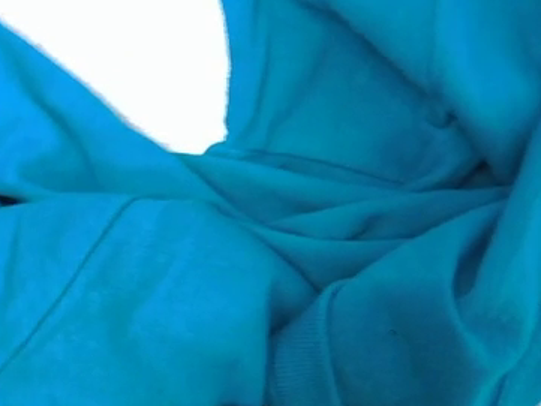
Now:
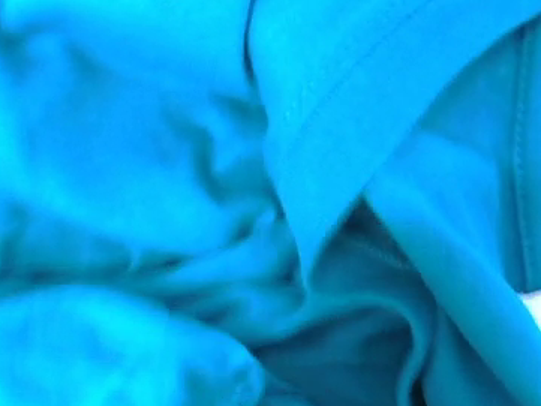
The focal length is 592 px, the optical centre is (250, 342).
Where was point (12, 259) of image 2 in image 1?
out of view
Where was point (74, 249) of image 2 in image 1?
out of view
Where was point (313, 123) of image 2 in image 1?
out of view
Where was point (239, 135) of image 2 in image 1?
out of view
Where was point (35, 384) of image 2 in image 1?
out of view
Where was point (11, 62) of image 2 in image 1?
out of view
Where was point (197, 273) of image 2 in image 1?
out of view
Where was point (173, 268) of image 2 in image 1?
out of view
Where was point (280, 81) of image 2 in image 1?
out of view
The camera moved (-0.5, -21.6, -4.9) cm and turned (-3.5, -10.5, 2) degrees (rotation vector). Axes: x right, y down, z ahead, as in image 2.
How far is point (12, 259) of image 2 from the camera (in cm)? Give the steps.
Same point in image 1: out of view, so can't triangulate
Estimated depth ≈ 16.0 cm
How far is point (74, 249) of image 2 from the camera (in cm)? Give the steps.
Same point in image 1: out of view, so can't triangulate
Estimated depth ≈ 15.2 cm
